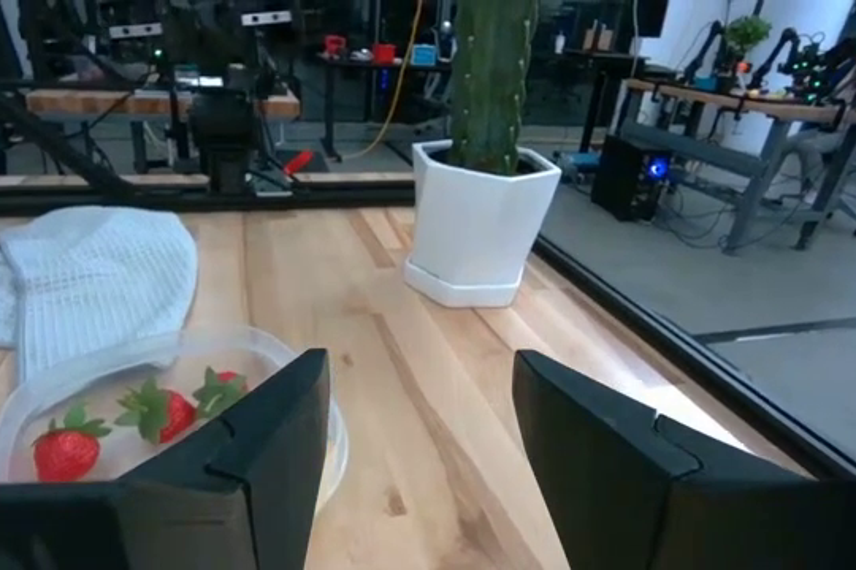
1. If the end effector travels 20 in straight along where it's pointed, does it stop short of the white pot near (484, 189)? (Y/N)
N
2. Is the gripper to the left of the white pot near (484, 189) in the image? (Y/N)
Y
